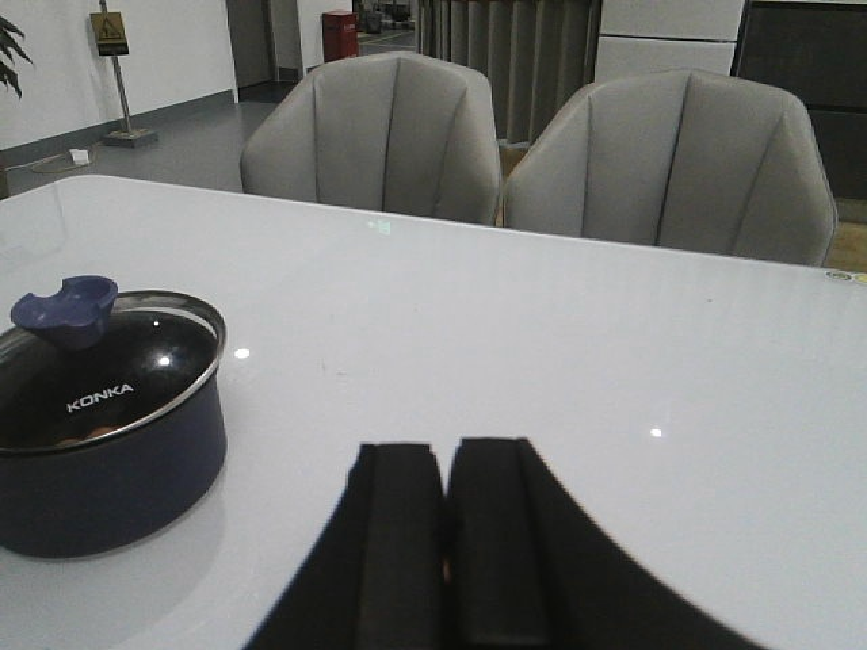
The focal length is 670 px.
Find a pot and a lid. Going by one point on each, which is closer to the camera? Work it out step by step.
Pot: at (113, 434), depth ≈ 37.4 cm
Lid: at (130, 369), depth ≈ 41.7 cm
Compare the depths: 37.4 < 41.7
Closer to the camera: pot
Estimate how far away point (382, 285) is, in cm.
74.6
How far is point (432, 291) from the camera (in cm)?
73.2
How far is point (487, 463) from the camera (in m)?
0.107
